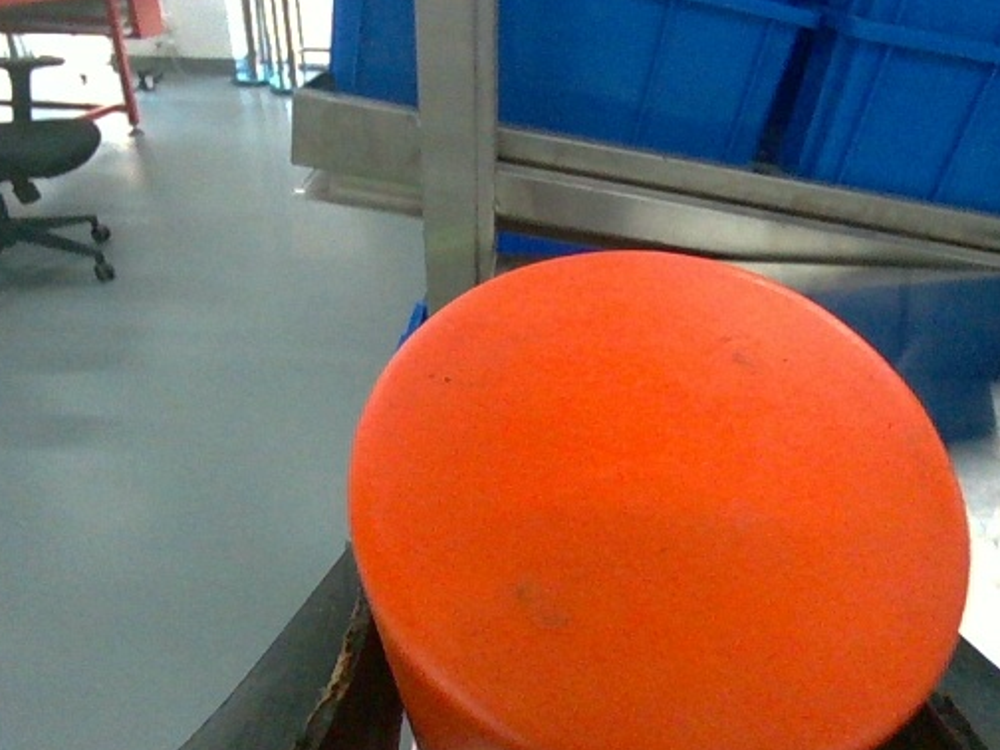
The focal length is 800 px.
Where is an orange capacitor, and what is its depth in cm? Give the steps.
Position in the image: (661, 522)
Opposite edges: (350, 534), (967, 534)
Size in pixels = 967 - 350 = 617 px
True size ≈ 4.9 cm
Depth = focal length * true size / size in pixels = 800 * 4.9 / 617 = 6.4 cm
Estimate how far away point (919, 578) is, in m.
0.06
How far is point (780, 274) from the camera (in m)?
0.71
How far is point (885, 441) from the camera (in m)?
0.06
